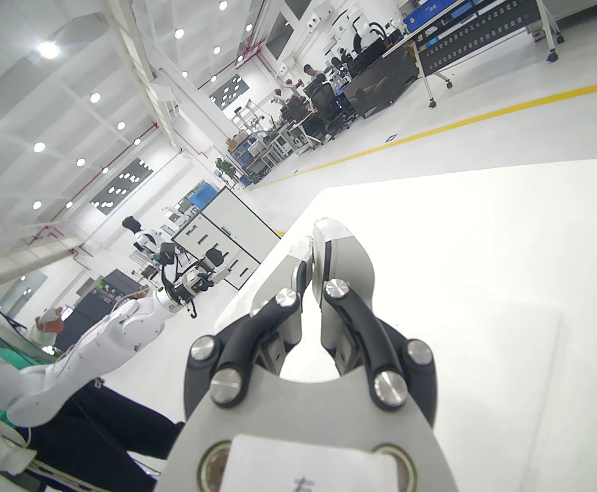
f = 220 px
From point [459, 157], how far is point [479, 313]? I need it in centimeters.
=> Just about 162.5 centimeters.
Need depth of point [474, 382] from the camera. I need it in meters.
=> 0.198 meters from the camera.
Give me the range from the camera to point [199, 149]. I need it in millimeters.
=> 5863 millimeters or so.
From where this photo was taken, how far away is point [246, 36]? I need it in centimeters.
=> Close to 557.0 centimeters.
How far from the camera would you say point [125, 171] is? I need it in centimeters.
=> The depth is 538.0 centimeters.
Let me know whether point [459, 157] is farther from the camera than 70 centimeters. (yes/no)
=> Yes.
